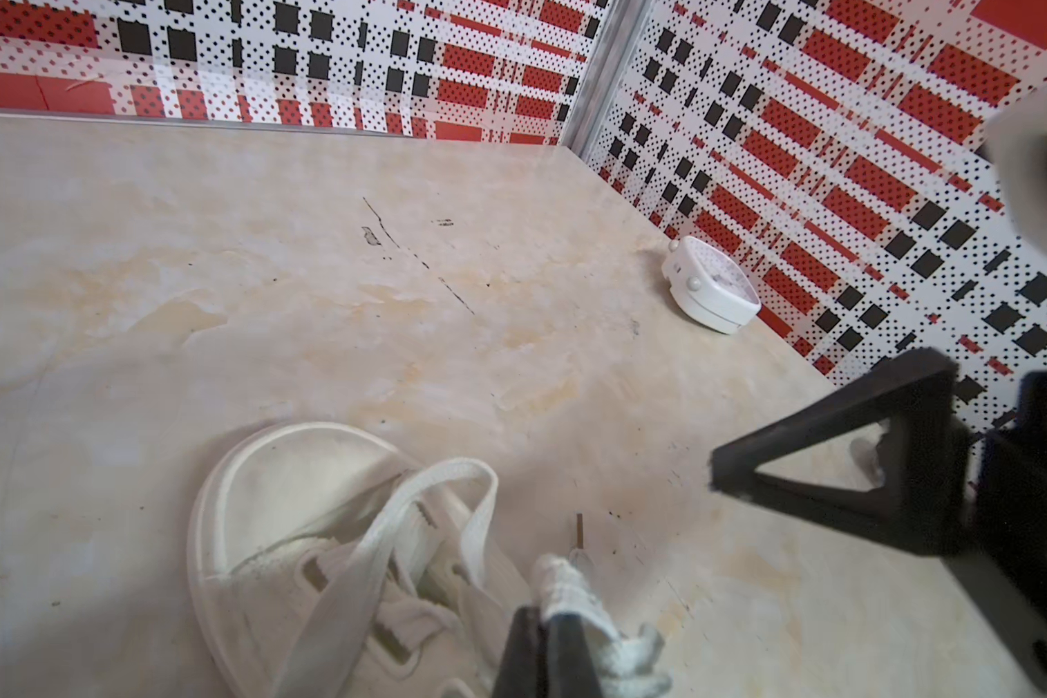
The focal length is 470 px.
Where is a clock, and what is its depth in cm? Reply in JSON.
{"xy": [712, 296], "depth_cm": 43.9}
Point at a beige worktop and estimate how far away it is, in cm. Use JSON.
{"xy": [161, 279], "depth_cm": 26.5}
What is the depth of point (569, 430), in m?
0.31
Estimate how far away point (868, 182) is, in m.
0.49
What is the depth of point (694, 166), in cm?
61.1
